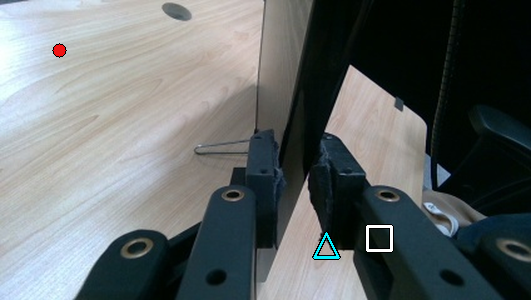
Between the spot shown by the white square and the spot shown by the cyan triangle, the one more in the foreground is the spot shown by the white square.
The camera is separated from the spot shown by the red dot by 31.3 centimeters.
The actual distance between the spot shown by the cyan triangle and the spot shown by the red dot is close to 38.2 centimeters.
